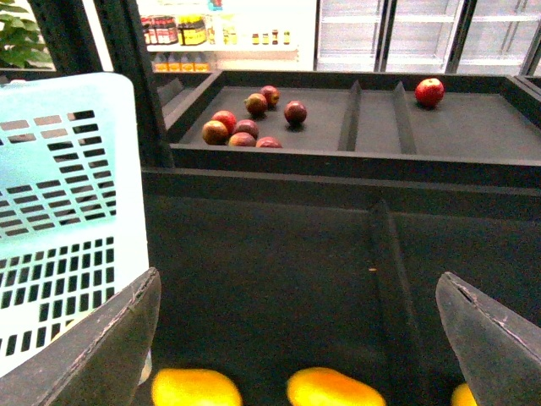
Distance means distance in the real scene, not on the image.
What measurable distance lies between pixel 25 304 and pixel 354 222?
0.564 m

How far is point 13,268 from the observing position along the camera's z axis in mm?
391

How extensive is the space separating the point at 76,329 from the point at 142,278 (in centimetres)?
2.1

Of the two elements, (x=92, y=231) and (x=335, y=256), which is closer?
(x=92, y=231)

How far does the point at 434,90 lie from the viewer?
105.2 cm

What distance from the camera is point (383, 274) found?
550 millimetres

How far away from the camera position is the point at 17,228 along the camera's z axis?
1.283 feet

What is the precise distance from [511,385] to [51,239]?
469 mm

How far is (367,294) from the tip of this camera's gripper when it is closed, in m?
0.492

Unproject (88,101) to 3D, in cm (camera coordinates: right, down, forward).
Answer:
(-18.3, -10.6, 33.5)

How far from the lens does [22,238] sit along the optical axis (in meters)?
0.404

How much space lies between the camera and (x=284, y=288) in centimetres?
56.1

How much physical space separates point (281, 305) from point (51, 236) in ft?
1.097

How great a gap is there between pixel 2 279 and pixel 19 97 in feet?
0.698

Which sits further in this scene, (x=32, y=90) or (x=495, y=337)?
(x=32, y=90)

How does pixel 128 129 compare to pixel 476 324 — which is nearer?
pixel 476 324

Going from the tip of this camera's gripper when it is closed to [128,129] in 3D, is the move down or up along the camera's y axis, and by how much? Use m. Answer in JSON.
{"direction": "up", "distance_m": 0.091}

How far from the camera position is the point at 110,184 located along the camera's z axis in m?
0.405

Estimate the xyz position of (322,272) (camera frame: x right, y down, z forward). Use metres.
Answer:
(0.090, 0.115, 0.591)

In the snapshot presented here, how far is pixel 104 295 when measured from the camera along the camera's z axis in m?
0.371

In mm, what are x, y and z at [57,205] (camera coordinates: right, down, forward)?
(-253, -2, 397)

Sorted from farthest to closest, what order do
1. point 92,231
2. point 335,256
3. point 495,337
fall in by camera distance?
1. point 335,256
2. point 92,231
3. point 495,337

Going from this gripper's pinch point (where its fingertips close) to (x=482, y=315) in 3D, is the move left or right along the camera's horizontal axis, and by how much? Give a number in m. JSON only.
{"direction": "right", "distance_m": 0.043}

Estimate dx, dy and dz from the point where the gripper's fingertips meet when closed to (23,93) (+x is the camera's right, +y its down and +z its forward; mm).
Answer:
(-243, -130, 216)

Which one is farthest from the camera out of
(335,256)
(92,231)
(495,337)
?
(335,256)

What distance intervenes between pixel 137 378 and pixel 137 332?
0.013m

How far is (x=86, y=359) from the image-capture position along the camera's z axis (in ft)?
0.216
